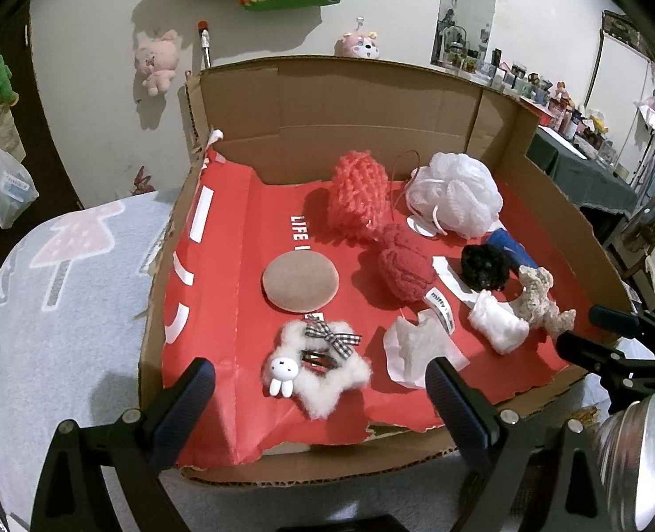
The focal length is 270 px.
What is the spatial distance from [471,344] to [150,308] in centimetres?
20.3

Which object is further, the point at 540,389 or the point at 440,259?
the point at 440,259

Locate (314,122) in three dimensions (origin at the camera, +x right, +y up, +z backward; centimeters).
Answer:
(-1.1, 13.7, -23.3)

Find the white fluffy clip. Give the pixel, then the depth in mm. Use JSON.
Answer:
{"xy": [319, 370], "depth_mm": 148}

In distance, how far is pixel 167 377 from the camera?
0.330 feet

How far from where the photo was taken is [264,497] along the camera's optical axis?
0.10 metres

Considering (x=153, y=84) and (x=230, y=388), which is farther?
(x=153, y=84)

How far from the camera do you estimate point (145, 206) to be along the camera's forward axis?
0.26 meters

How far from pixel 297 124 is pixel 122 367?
0.829 ft

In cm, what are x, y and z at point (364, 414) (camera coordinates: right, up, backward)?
(2.1, -8.4, -13.6)

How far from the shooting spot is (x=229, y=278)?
173 mm

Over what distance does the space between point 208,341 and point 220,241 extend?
7.6cm

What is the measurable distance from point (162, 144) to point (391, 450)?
1.27 metres

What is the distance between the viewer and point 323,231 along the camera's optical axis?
0.776 ft

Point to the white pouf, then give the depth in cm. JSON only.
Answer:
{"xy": [456, 194], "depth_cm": 21.8}

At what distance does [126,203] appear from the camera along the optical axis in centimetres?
26.1

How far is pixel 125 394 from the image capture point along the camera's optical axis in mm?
131

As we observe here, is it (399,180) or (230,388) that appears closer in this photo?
(230,388)

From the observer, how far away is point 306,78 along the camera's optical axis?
198 millimetres
